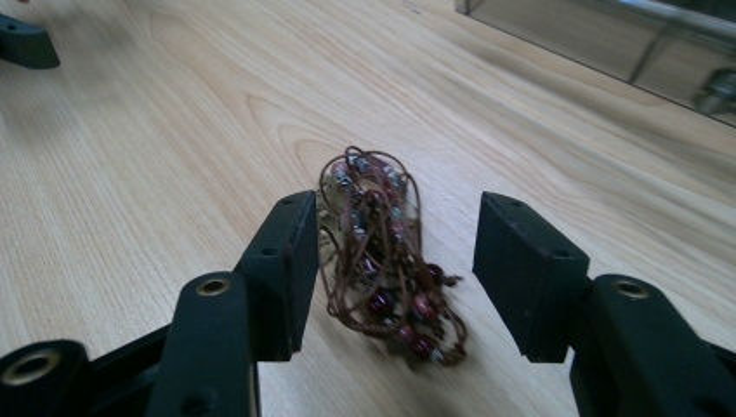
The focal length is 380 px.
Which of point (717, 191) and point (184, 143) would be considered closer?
point (717, 191)

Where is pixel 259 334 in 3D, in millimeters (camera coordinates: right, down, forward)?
(-21, 25, 73)

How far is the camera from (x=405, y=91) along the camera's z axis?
0.599 ft

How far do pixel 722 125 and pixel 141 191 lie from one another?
24.5 cm

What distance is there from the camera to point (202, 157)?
0.574 ft

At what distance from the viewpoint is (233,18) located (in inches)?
9.36

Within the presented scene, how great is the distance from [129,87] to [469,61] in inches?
7.36

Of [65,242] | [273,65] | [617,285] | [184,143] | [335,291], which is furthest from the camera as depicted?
[273,65]

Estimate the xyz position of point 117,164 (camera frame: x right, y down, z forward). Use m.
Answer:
(-0.120, -0.021, 0.179)

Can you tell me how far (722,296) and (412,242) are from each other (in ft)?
0.324

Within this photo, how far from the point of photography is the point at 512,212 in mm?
88

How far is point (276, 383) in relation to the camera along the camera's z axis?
0.386ft

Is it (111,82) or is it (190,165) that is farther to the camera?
(111,82)

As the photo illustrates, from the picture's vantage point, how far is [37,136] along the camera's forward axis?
0.648 ft

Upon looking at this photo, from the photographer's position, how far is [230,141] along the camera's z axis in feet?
0.585

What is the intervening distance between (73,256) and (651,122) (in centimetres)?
24.5

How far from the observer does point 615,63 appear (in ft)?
0.426

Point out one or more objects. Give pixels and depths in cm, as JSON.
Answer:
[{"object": "bench", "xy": [174, 148], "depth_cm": 18.0}]
